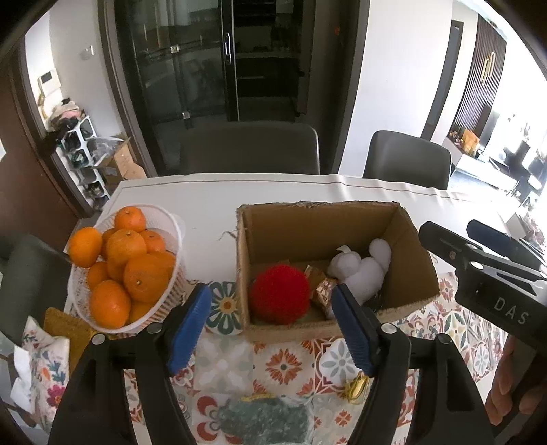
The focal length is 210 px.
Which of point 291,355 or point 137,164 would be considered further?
point 137,164

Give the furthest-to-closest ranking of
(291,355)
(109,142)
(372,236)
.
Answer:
(109,142) > (372,236) > (291,355)

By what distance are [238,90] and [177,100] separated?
5.972 feet

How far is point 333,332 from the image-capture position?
227 mm

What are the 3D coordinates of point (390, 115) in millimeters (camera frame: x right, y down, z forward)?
(792, -770, 1065)

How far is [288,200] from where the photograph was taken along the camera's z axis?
0.470 m

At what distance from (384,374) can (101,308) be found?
1.019 feet

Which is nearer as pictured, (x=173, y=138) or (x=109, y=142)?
(x=109, y=142)

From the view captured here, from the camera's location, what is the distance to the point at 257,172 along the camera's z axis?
1.746ft

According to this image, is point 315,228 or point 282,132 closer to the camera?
point 315,228

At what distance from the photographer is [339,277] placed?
305 millimetres

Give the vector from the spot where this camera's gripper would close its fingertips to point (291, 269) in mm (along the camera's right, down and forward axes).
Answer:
(25, 11, 130)

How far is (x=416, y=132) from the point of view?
44.37 inches

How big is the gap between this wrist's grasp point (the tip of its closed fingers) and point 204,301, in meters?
0.043

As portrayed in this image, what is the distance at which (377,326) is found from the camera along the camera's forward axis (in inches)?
3.05

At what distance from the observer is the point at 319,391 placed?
9.66 inches

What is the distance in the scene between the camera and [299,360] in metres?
0.276

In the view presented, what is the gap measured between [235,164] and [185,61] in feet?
3.416

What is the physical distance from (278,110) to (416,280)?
271.1 cm

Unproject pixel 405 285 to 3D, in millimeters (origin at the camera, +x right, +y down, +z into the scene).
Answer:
(197, 77, 256)

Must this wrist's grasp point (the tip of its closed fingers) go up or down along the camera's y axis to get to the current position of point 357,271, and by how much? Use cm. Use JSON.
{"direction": "down", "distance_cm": 2.4}

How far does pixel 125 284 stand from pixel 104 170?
1533 millimetres

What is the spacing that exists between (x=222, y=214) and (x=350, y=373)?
39.3cm

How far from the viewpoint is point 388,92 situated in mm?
937

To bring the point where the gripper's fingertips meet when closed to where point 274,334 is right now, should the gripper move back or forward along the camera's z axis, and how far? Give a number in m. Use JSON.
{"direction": "forward", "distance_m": 0.059}

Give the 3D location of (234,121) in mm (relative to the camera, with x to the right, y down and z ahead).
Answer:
(-245, -751, 1261)

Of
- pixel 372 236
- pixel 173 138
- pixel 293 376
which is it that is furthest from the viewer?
pixel 173 138
